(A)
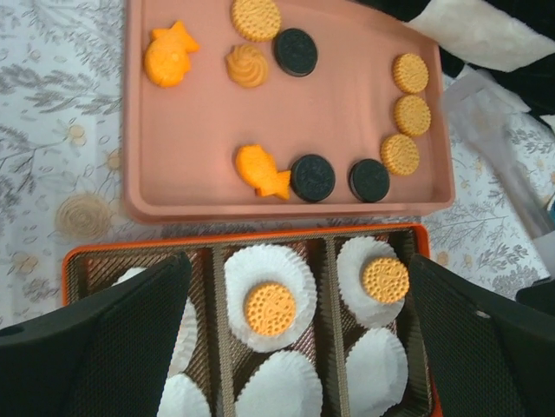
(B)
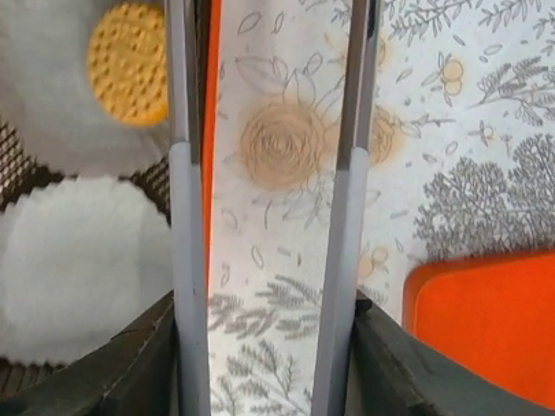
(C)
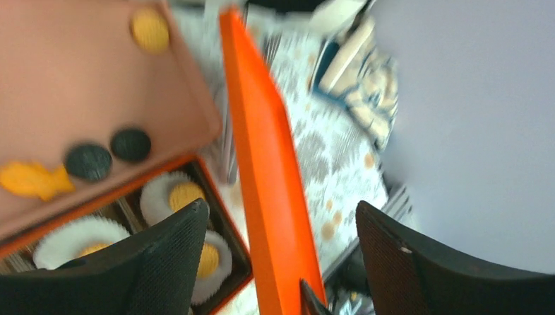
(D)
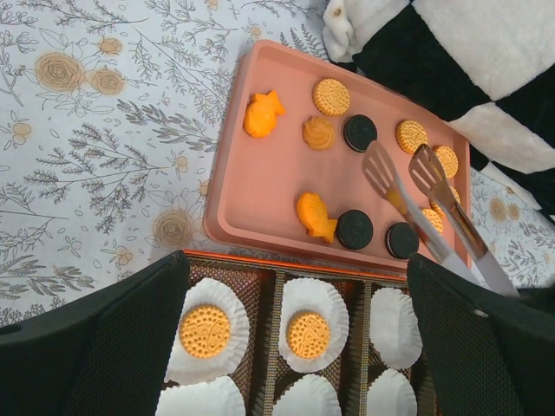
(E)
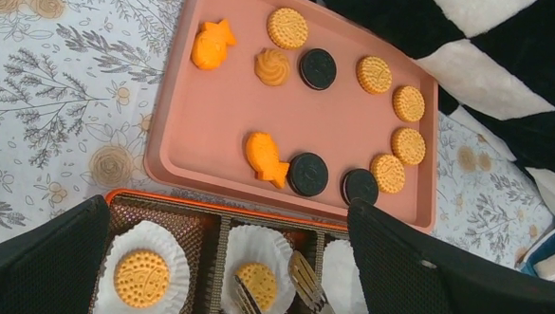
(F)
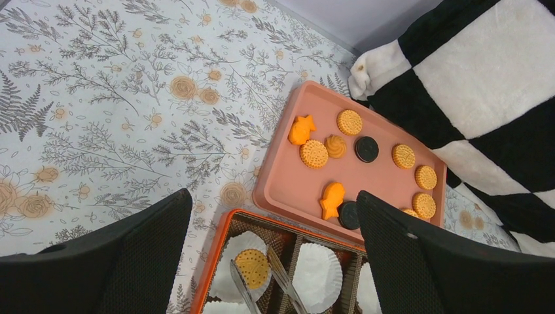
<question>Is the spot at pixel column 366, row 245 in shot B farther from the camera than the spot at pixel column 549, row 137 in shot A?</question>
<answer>no</answer>
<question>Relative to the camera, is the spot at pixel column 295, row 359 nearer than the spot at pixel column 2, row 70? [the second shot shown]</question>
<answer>no</answer>
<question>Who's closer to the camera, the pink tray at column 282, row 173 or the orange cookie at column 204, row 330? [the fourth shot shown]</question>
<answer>orange cookie</answer>
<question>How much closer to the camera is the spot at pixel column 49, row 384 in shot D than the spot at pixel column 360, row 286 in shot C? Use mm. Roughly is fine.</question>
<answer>527</answer>
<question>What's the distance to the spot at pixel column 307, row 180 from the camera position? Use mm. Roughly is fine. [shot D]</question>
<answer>428</answer>
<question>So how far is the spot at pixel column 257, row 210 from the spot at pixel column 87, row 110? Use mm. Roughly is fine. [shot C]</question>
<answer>264</answer>
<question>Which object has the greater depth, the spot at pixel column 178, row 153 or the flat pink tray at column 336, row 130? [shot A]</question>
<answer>flat pink tray at column 336, row 130</answer>
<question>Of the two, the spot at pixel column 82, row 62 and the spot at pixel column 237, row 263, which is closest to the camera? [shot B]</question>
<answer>spot at pixel column 82, row 62</answer>
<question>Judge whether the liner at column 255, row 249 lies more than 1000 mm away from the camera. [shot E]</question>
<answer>no</answer>
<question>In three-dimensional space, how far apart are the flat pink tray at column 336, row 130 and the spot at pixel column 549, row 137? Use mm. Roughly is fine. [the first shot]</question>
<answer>404</answer>
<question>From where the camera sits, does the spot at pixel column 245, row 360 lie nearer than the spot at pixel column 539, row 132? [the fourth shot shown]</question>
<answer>yes</answer>
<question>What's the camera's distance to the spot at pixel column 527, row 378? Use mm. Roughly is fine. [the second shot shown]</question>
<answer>344</answer>
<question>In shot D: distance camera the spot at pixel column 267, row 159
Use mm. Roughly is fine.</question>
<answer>414</answer>
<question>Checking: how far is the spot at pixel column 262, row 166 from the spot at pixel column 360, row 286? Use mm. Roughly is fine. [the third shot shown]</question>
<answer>443</answer>
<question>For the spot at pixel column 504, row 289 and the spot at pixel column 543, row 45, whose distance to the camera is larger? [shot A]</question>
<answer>spot at pixel column 504, row 289</answer>
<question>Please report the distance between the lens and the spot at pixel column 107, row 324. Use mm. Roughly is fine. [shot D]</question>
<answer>89</answer>
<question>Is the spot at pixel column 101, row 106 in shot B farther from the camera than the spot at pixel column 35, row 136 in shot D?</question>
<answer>no</answer>
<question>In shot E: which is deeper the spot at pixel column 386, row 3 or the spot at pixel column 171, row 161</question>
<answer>spot at pixel column 386, row 3</answer>
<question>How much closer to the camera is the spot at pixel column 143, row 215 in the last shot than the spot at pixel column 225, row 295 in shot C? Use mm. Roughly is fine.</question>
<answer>312</answer>
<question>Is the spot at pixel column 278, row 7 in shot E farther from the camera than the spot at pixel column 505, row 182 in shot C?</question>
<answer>no</answer>
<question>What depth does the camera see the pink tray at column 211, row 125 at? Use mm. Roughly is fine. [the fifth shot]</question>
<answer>399</answer>
